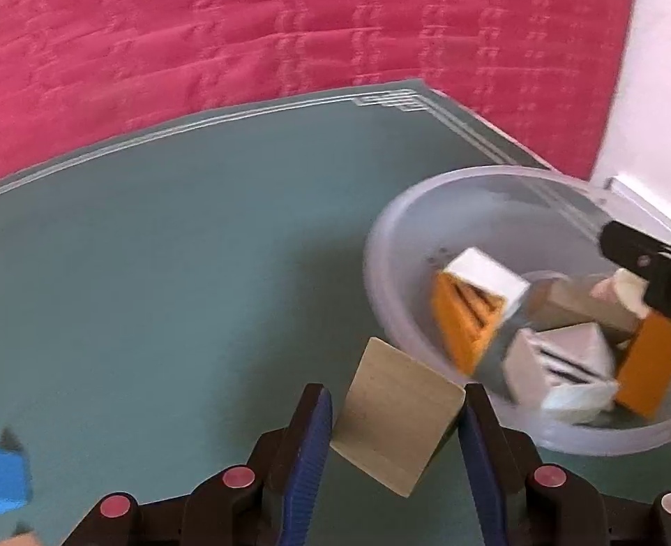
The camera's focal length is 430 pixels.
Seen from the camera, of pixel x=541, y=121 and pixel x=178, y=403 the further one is pixel x=541, y=121.
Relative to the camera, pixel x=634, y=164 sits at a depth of 29 inches.
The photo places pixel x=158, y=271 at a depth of 11 inches.
